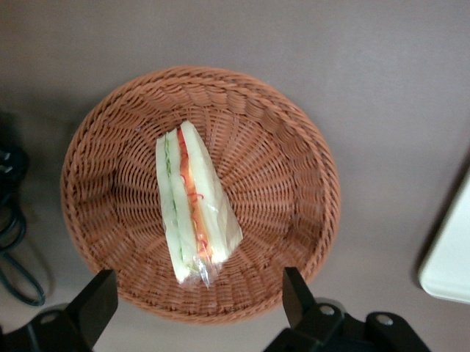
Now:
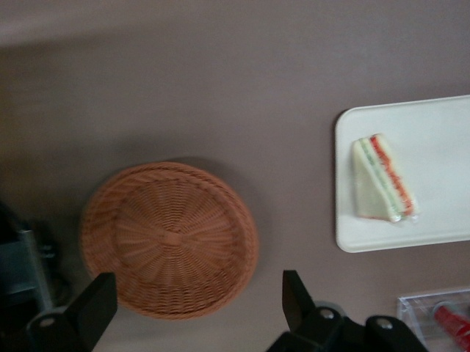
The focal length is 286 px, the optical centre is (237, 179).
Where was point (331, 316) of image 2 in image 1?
on the gripper
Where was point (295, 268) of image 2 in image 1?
[347, 293]
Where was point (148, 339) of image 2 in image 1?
[113, 328]
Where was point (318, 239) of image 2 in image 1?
[393, 265]
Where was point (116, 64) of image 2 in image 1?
out of view
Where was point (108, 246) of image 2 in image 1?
[103, 182]
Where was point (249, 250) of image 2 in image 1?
[316, 254]
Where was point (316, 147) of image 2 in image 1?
[453, 138]
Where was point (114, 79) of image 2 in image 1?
out of view
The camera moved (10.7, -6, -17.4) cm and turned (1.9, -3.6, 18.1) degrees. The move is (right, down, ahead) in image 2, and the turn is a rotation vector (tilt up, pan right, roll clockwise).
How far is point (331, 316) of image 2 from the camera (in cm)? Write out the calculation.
In image 1: it moves with the camera, so can't triangulate
Depth ≈ 10.2 cm
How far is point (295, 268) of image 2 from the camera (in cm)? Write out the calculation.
In image 1: (347, 293)
Lens distortion: small
Without the rotation = (347, 293) rotated by (-1.9, 3.6, -18.1) degrees = (403, 263)
Disparity in x = 403 − 295 = 108 px
Pixels from centre = 403 − 237 = 166 px
Depth = (focal length × move right − pixels from centre × move ahead) / disparity = (286 × 10.7 − 166 × (-17.4)) / 108 = (3060.2 − (-2888.4)) / 108 = 5948.6 / 108 = 55.1 cm
